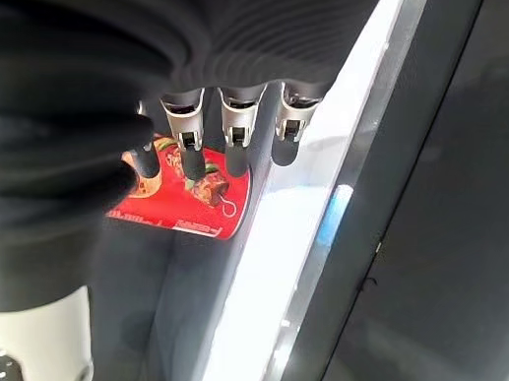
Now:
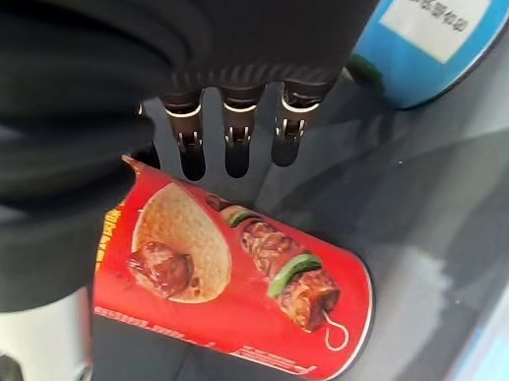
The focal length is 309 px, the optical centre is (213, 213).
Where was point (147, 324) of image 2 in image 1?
[120, 214]
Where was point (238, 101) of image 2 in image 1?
on the gripper
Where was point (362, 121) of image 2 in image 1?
hidden
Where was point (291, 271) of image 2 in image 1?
[200, 175]
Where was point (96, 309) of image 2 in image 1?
hidden
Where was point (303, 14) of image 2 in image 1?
on the gripper
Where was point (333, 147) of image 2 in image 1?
hidden
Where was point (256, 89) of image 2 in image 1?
on the gripper
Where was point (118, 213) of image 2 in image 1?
hidden
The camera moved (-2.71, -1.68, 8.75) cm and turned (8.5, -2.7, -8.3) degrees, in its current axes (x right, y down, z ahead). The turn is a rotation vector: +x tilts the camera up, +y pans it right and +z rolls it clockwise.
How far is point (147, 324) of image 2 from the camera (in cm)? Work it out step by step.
Same point in image 1: (120, 214)
Lens distortion: small
Corrected for the turn = (120, 214) rotated by (-8.5, 2.7, 8.3) degrees = (132, 247)
Disparity in y = 247 − 324 = -77 px
Pixels from centre = 247 − 213 = 34 px
Depth = (focal length × move down − pixels from centre × move ahead) / disparity = (309 × (-1.68) − 34 × 8.75) / (-77) = (-519.12 − 297.5) / (-77) = -816.62 / (-77) = 10.6 cm
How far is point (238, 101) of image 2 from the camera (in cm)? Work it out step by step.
Same point in image 1: it moves with the camera, so can't triangulate
Depth ≈ 12.9 cm
